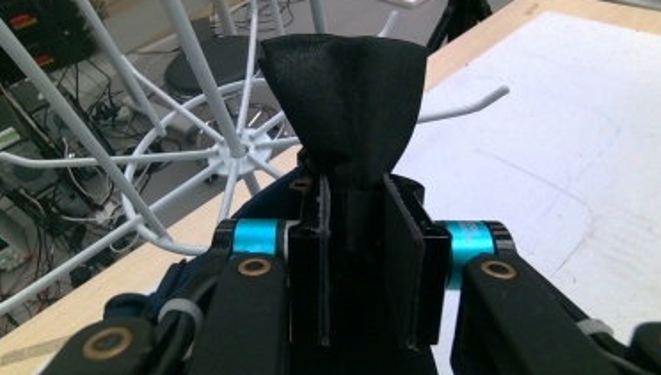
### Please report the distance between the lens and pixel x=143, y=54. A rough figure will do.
86 inches.

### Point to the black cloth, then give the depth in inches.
x=349, y=100, 4 inches

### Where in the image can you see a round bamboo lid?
I can't find the round bamboo lid in this picture.

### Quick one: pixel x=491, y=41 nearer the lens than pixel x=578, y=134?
No.

